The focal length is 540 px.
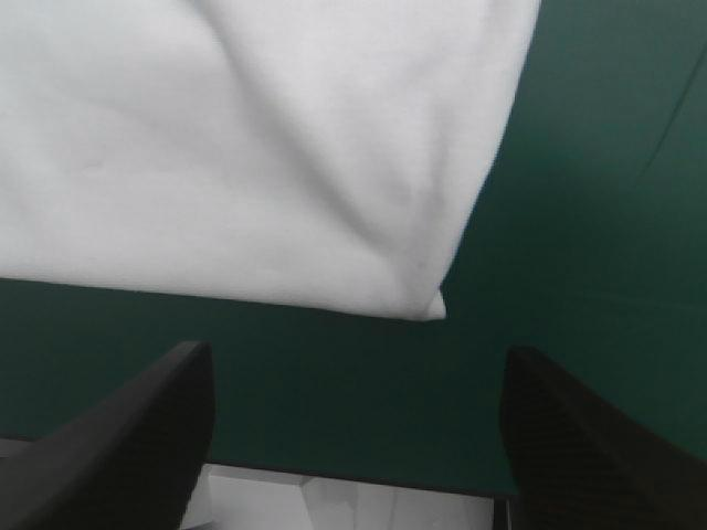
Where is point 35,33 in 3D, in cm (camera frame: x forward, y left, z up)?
(15.3, 8.8, 5.7)

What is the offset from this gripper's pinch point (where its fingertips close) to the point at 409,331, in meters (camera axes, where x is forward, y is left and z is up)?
(0.045, -0.016, 0.004)

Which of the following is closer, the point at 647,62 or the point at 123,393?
the point at 123,393

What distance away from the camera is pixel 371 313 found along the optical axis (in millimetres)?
163

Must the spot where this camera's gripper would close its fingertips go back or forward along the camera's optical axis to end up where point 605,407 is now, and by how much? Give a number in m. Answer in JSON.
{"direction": "back", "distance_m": 0.030}

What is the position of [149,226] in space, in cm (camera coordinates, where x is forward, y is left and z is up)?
(16.7, 6.2, 0.4)

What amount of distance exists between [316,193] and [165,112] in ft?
0.16

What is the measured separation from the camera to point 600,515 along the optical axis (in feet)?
0.26

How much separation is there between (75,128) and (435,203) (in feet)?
0.35

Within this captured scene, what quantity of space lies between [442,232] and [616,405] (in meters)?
0.07

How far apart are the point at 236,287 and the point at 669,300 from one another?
0.403 feet

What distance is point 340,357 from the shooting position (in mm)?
174

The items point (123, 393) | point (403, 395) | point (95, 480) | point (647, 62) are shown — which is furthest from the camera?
point (403, 395)

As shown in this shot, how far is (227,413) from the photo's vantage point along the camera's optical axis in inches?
7.41

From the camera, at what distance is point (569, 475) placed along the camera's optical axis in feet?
0.30

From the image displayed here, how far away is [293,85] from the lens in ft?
0.47

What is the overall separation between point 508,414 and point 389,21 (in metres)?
0.10

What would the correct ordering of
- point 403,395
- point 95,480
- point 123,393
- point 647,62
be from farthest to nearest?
1. point 403,395
2. point 647,62
3. point 123,393
4. point 95,480

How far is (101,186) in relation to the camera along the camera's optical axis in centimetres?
16.5

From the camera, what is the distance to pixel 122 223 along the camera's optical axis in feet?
0.55

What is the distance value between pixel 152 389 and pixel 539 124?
0.11 metres

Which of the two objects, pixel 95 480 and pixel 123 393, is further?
pixel 123 393

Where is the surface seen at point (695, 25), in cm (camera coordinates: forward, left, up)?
(12.9, -8.0, 5.0)

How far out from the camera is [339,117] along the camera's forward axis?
0.470 ft

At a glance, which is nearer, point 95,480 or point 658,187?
point 95,480

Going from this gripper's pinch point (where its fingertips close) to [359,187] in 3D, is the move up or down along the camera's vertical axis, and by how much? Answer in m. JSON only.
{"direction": "up", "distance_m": 0.046}

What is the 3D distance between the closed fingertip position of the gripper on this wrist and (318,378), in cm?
5.8
